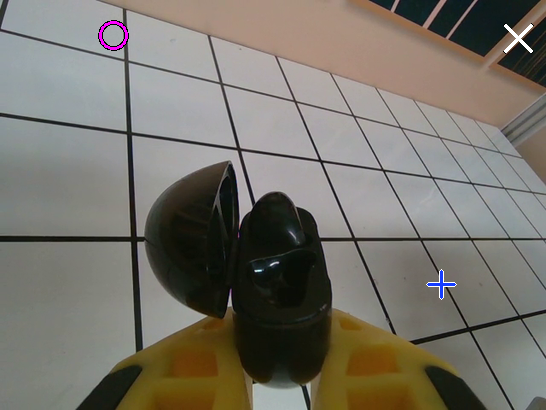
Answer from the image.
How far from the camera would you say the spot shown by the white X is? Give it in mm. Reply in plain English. From the lens, the spot shown by the white X is about 569mm away.
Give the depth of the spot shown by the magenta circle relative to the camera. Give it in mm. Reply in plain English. The distance between the lens and the spot shown by the magenta circle is 344mm.
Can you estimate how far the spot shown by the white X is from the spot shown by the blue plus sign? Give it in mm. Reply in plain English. The distance from the spot shown by the blue plus sign to the spot shown by the white X is 495mm.
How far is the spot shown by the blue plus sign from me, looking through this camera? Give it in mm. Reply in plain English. The spot shown by the blue plus sign is at a depth of 345mm.
